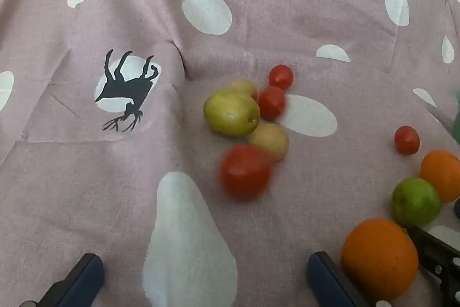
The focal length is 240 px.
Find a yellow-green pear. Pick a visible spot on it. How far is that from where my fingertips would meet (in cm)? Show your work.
Where the fingertips would meet: pixel (206, 250), depth: about 13.1 cm
Yellow-green pear: pixel (231, 114), depth: about 15.9 cm
Forward = object depth - fingertip depth = 15.9 - 13.1 = 2.8 cm
Right of the fingertips: about 1.7 cm
Down from the fingertips: about -8.5 cm
Straight-line distance = sqrt(forward^2 + right^2 + down^2) = sqrt(2.8^2 + 1.7^2 + (-8.5)^2) = 9.1 cm
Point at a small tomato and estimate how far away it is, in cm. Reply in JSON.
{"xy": [406, 140], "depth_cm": 15.5}
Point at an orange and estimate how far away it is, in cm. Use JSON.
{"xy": [380, 259], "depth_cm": 7.7}
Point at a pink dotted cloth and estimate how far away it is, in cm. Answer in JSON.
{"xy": [89, 186], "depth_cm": 14.2}
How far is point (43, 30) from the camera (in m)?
0.211
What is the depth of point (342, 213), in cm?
13.1
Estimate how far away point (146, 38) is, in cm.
22.2
